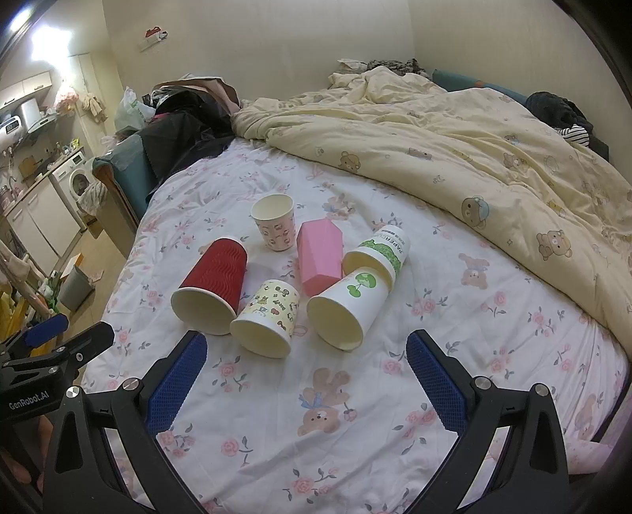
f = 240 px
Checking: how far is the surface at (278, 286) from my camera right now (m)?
0.274 m
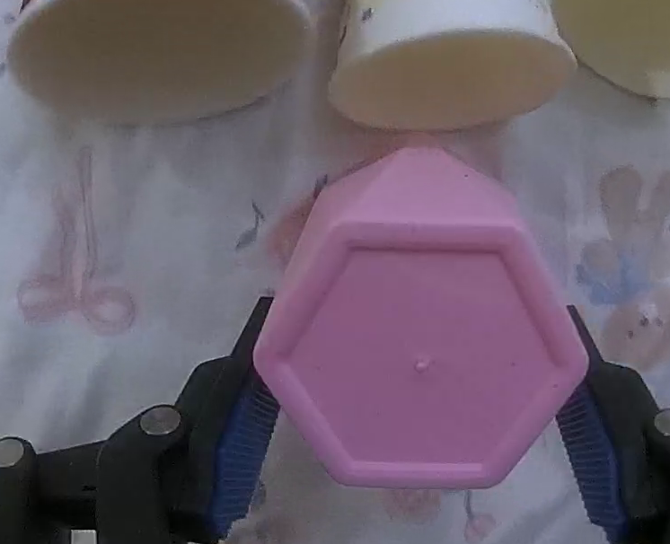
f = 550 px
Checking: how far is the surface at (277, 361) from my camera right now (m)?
0.085 m
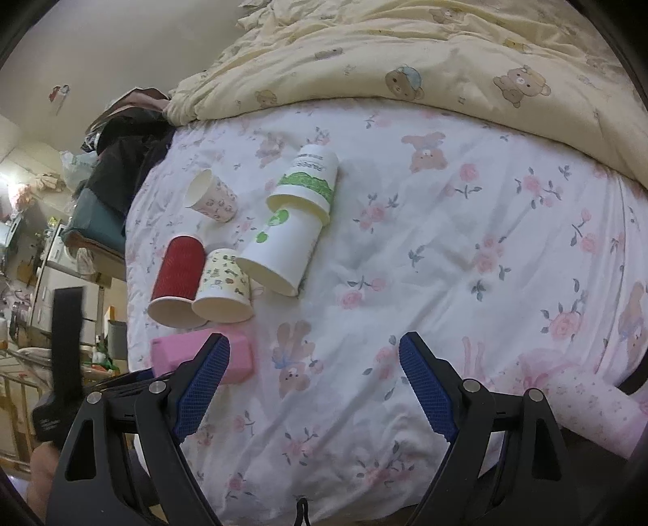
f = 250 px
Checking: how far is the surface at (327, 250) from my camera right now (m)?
0.267 m
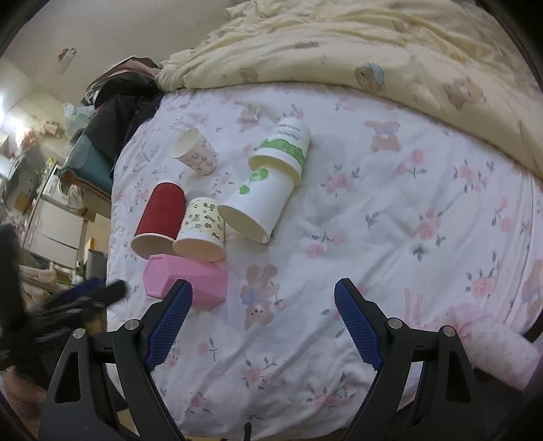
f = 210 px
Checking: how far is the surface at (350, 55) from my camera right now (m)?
0.234 m
